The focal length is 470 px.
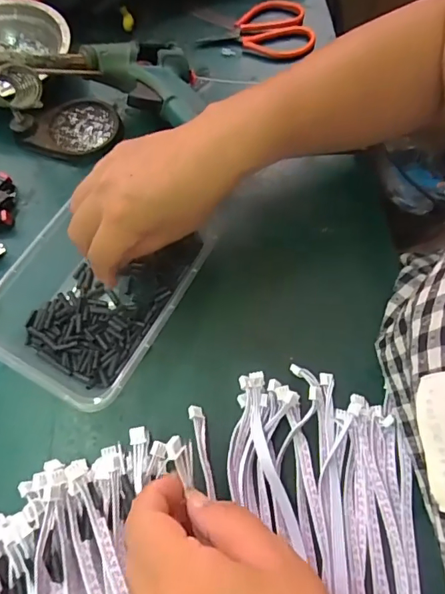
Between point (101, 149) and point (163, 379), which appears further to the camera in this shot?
point (101, 149)

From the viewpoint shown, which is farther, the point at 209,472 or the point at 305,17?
the point at 305,17

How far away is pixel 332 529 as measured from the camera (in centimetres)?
29.0

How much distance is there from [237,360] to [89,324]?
0.109 meters

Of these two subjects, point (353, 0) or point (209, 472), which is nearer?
point (209, 472)

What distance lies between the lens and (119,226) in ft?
0.907

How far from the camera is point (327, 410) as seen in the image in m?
0.317

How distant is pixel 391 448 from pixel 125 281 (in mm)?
216

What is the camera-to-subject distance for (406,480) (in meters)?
0.301

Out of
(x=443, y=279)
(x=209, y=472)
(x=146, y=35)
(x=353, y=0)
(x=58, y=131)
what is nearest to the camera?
(x=443, y=279)

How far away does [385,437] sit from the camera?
309 millimetres

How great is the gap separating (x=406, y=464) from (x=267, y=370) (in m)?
0.102

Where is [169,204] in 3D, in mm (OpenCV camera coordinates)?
(-32, -56, 277)

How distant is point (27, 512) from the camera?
0.275 metres

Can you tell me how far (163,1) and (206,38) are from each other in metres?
0.059

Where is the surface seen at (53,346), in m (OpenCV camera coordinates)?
(-0.118, 0.033, 0.334)

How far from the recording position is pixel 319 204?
38.5 centimetres

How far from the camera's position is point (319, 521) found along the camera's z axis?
29.2 cm

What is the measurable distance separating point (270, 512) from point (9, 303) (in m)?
0.223

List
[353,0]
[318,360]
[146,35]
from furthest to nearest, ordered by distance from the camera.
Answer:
[353,0] > [146,35] > [318,360]

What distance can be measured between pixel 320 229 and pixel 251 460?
0.597 ft

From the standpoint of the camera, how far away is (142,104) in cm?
36.7

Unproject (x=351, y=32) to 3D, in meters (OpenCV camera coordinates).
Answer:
(0.087, -0.178, 0.301)
